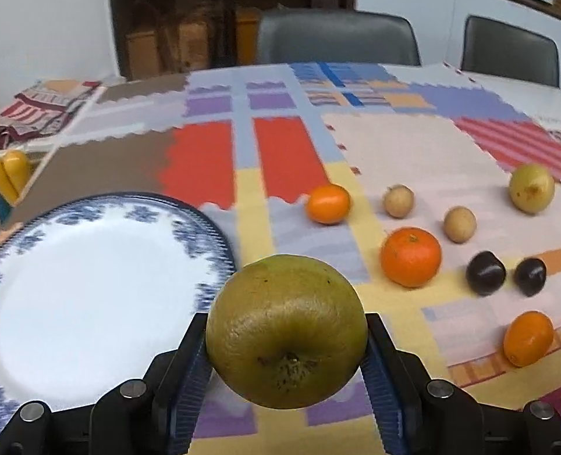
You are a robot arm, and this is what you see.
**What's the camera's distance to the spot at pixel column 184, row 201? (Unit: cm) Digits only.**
27.6

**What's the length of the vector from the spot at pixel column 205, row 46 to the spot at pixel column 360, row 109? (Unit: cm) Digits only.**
98.6

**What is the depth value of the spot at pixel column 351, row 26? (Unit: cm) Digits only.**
66.4

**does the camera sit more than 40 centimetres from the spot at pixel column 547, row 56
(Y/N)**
Y

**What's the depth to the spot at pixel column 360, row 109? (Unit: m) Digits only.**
0.460

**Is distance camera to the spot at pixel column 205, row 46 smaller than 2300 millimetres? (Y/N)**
Y

